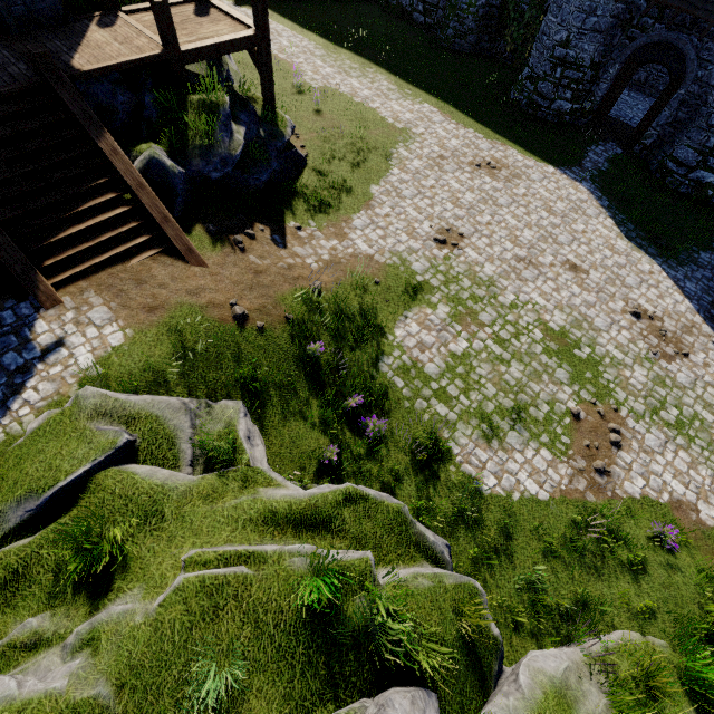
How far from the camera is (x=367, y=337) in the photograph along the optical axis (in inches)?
393

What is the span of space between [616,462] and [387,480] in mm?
6042

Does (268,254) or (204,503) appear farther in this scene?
(268,254)

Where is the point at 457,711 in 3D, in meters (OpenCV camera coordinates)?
(1.57, 5.52, 5.56)

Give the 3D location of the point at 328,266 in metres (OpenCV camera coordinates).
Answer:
(-0.91, -2.91, 11.43)

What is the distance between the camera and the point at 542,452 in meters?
9.16

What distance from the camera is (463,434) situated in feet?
30.1

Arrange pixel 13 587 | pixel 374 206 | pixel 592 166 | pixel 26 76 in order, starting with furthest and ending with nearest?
pixel 592 166 → pixel 374 206 → pixel 26 76 → pixel 13 587

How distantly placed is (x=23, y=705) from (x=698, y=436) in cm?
1449

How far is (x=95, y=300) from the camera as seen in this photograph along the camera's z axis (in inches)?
307

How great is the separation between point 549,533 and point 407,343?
5.77 metres

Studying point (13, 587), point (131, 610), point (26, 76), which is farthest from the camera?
point (26, 76)

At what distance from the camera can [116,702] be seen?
13.4 ft

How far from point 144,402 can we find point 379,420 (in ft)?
17.3

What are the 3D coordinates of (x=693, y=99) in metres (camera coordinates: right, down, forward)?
(14.82, -11.33, 15.73)

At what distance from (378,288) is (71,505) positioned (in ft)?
29.4

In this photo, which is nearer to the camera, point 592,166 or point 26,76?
point 26,76

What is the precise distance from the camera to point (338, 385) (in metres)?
9.50

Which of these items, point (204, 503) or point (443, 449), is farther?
point (443, 449)

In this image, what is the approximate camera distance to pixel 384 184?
46.4ft

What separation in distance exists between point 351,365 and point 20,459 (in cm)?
680

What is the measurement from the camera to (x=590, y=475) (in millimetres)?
8969

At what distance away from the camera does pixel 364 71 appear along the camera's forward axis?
19.1 meters
